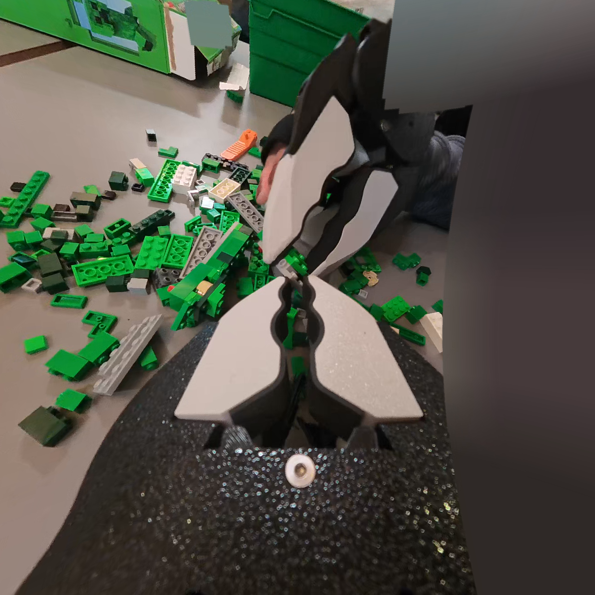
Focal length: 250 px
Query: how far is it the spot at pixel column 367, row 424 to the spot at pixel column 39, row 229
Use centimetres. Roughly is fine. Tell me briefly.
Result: Straight line: 23 centimetres.
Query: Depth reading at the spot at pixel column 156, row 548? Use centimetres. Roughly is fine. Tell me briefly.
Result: About 4 centimetres.
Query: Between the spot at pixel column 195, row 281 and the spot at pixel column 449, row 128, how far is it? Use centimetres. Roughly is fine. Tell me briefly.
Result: It comes to 113 centimetres.
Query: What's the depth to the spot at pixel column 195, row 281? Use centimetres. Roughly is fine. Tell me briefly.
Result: It's 16 centimetres away.
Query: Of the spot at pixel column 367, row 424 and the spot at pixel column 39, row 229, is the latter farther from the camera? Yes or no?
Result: yes
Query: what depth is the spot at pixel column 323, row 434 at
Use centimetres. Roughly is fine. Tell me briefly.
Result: Around 15 centimetres.
